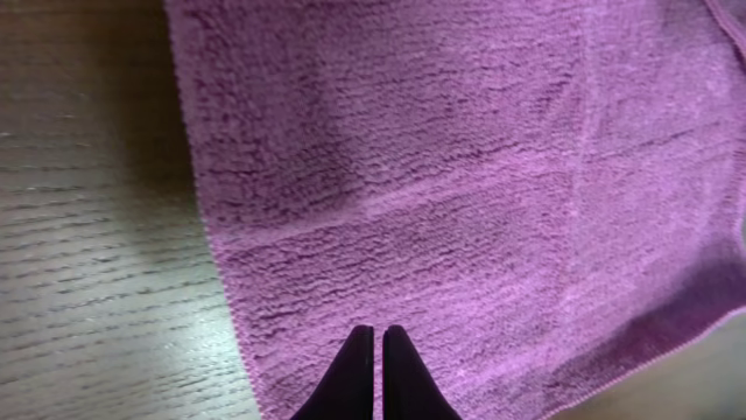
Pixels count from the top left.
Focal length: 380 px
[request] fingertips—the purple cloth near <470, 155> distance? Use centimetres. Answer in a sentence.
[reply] It's 7.5cm.
